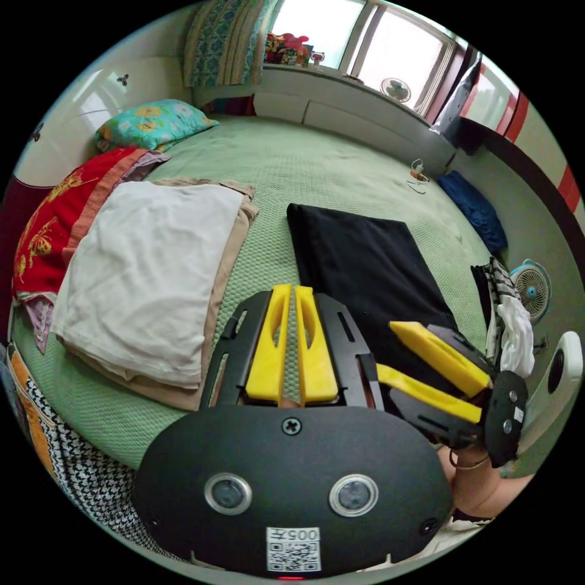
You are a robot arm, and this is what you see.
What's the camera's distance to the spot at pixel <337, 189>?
0.408 m.
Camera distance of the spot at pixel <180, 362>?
0.159 m.
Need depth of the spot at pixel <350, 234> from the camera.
0.320 m.
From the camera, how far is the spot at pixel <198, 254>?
0.204 m.
